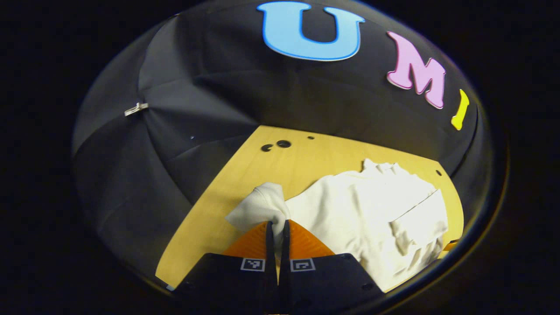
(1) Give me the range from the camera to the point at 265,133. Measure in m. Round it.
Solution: About 0.60 meters
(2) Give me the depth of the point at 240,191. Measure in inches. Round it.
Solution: About 13 inches
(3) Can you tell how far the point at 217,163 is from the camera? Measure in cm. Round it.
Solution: About 62 centimeters
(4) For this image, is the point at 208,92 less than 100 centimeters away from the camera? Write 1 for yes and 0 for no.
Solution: 1
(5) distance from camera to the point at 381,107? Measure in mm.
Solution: About 384 millimeters
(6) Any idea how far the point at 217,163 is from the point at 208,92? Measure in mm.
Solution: About 368 millimeters
